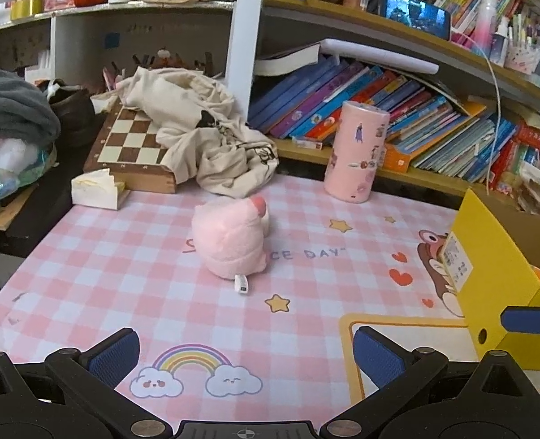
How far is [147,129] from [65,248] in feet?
0.789

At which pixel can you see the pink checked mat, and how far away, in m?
(103, 263), 0.341 m

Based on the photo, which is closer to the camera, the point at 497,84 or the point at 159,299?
the point at 159,299

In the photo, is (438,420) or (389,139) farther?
(389,139)

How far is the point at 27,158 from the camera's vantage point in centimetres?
38.4

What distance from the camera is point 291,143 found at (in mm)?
670

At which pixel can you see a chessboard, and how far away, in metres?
(132, 144), 0.483 metres

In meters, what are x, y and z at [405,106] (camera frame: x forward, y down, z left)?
(0.642, -0.244, -0.288)

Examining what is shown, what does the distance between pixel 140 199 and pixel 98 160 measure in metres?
0.093

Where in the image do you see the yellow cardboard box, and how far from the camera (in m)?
(502, 294), 0.292 m

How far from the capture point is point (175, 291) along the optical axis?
0.325 metres

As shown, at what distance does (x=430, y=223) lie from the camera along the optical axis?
566mm

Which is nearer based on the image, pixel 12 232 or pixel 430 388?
pixel 430 388

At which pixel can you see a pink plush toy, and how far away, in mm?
[231, 241], 320 mm

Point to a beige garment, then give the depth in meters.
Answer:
(211, 133), 0.497 meters

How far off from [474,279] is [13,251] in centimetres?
60.0

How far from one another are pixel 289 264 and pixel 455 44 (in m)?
0.524

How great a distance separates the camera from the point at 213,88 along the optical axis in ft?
1.772

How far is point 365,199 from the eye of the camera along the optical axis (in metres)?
0.583

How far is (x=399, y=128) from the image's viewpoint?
66.7 cm

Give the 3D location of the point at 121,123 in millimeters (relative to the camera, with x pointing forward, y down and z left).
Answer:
(505, -166, 244)

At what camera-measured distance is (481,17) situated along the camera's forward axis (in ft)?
1.647

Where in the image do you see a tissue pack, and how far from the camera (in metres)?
(97,189), 0.424 metres
